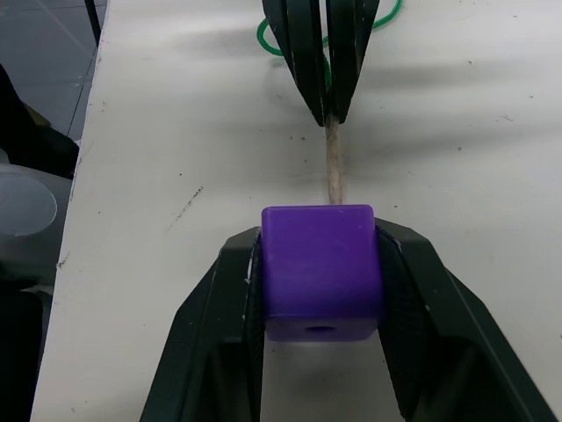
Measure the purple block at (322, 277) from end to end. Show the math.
Real size ≈ 3.6 cm
Edges: (320, 206), (324, 341)
Size in the image = √((324 − 320)² + (341 − 206)²) = 135 px
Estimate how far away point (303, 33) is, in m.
0.099
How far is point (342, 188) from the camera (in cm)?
11.9
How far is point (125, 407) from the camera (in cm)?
9.1
